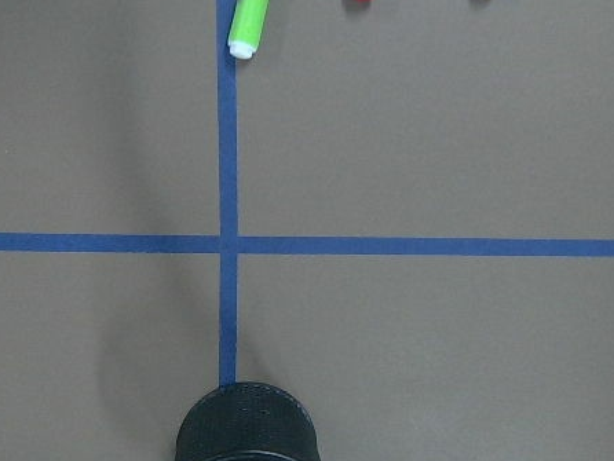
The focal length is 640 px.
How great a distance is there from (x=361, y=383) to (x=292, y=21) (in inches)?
7.73

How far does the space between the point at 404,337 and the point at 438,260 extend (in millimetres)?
47

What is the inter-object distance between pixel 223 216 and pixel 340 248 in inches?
2.54

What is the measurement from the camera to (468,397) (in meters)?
0.360

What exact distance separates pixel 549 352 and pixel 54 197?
0.927 ft

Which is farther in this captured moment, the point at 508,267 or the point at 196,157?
the point at 508,267

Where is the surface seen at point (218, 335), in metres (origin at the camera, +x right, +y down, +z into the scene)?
(-0.048, 0.057, 0.344)

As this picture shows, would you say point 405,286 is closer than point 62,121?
No

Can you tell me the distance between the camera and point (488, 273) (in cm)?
35.2

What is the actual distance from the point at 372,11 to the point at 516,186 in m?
0.119

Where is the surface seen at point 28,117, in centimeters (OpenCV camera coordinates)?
(-14.1, -5.7, 32.1)

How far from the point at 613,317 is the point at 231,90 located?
0.244 meters

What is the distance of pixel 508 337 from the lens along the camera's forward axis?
358 millimetres

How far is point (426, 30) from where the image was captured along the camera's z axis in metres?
0.332

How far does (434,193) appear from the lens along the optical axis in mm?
343

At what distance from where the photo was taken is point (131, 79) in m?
0.323

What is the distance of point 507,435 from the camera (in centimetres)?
36.5

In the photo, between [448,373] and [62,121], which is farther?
[448,373]

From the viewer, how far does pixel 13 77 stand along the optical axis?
318mm

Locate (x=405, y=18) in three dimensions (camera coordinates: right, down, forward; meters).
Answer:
(0.050, -0.108, 0.330)

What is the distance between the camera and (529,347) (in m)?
0.359
